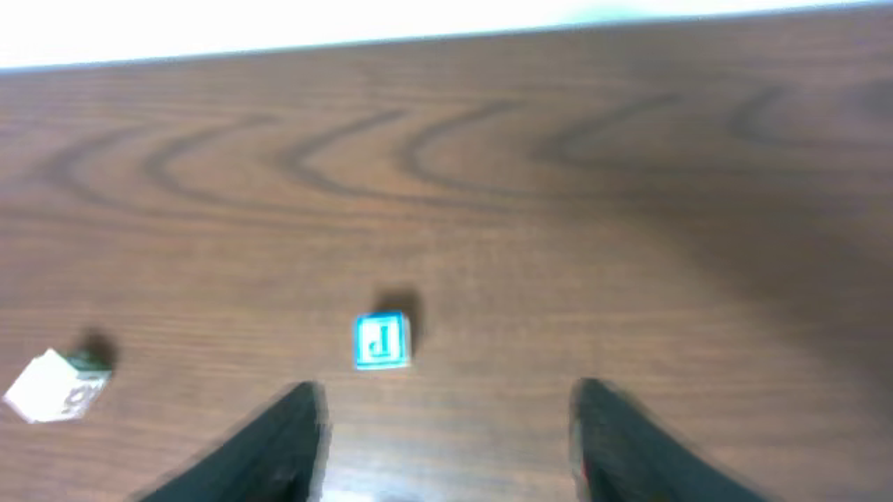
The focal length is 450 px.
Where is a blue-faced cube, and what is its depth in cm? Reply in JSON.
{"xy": [383, 326], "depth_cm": 28.1}
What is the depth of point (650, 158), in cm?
32.5
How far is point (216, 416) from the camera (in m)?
0.31
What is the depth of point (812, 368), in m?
0.28
